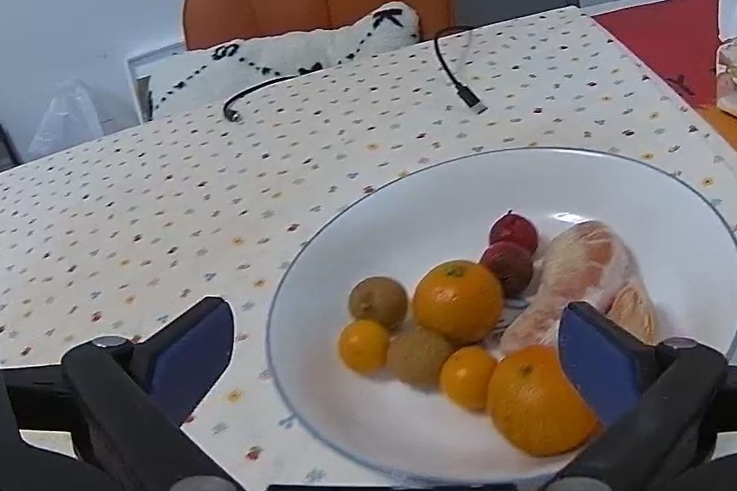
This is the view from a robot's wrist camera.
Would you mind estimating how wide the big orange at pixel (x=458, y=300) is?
It's about 3.7 cm across.
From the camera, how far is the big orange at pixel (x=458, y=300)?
Roughly 26.1 cm from the viewpoint.
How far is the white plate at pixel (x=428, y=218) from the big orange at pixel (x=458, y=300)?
Estimated: 8.1 cm.
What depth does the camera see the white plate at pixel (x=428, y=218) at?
The white plate at pixel (x=428, y=218) sits about 33.7 cm away.
